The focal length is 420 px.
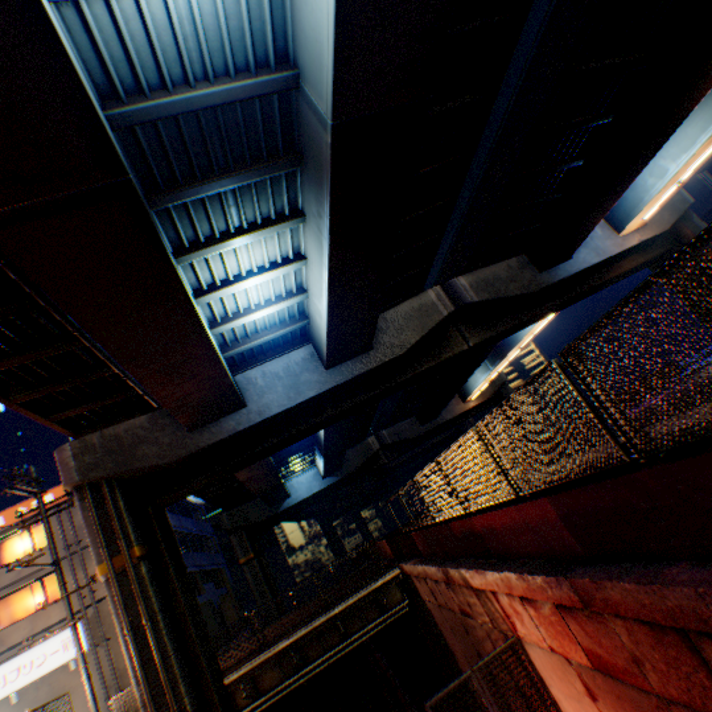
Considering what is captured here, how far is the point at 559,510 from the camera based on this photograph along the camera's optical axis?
5.18 metres

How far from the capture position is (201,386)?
1304 centimetres

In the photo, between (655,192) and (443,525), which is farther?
(655,192)

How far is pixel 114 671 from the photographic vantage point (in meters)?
21.6

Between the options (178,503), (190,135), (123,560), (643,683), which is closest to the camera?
(643,683)

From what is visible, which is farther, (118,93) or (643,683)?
(118,93)

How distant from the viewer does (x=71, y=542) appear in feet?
79.8

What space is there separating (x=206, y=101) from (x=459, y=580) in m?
10.7

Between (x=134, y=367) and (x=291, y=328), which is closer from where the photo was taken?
(x=134, y=367)

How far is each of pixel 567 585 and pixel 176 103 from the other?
29.9 ft

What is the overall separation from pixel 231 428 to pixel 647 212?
71.0 feet

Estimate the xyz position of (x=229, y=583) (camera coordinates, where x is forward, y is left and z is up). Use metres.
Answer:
(38.89, 11.49, -20.79)

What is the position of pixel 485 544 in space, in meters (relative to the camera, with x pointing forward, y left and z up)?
(7.97, -2.50, -3.63)

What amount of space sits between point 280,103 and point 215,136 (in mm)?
1414

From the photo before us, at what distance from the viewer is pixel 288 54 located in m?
7.64

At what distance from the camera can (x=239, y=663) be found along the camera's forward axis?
14893 millimetres

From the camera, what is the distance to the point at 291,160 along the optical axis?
30.0 ft

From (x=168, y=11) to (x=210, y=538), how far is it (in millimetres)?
42052

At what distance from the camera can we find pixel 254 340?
49.5 ft

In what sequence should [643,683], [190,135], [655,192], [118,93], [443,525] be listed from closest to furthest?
[643,683]
[118,93]
[190,135]
[443,525]
[655,192]

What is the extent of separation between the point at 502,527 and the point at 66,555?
26.4 metres

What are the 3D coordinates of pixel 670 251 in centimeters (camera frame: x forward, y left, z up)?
(2329, -1787, 590)

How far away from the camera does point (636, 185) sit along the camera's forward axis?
1930 centimetres
